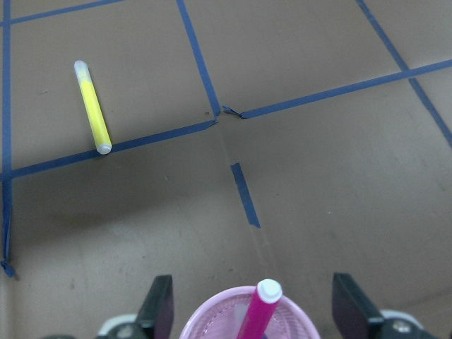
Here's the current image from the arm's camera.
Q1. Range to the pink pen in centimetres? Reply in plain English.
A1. 19.3 centimetres from the camera.

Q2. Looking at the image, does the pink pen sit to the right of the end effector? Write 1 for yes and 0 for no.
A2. 1

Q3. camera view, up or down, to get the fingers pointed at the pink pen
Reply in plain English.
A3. Move the hand down.

